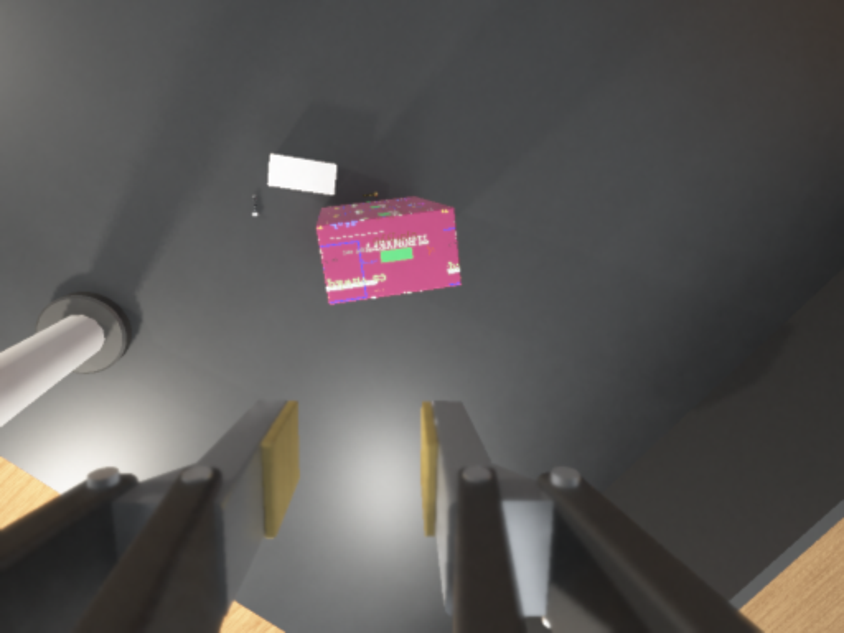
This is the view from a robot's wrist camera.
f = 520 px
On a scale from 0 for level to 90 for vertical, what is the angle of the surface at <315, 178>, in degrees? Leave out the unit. 0
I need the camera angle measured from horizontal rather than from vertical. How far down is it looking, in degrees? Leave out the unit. 72
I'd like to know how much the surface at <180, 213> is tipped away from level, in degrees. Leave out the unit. 0
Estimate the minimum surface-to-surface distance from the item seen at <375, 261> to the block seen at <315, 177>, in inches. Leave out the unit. 0.6
